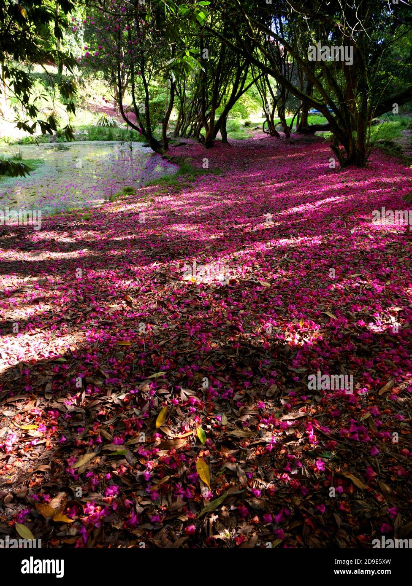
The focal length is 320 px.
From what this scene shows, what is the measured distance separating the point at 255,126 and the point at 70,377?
39.1 meters

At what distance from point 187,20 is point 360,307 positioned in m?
3.94

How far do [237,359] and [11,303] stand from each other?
3794 millimetres

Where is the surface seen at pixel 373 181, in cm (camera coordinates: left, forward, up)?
(-514, 992, 343)

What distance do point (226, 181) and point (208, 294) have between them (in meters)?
9.76

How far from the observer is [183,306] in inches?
195

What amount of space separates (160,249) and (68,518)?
5.50 meters

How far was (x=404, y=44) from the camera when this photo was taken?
17.1 metres

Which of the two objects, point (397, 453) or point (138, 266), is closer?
point (397, 453)

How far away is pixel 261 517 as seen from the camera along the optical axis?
2303 millimetres

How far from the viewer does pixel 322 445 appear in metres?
2.76

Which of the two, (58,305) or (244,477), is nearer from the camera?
(244,477)

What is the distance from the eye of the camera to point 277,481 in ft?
8.29

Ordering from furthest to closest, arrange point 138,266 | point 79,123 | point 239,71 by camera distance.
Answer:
point 79,123 → point 239,71 → point 138,266

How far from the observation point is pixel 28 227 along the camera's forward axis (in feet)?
30.0

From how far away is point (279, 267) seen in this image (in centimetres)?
577

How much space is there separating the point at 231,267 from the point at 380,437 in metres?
3.84

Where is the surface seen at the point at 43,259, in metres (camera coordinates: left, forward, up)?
(3.53, 7.05, 0.72)

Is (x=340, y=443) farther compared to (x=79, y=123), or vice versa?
(x=79, y=123)

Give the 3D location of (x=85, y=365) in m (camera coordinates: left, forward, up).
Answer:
(1.43, 3.83, -0.86)

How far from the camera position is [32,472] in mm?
2654

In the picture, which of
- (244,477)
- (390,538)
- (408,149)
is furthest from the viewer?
(408,149)

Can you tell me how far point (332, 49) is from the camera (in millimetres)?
10508
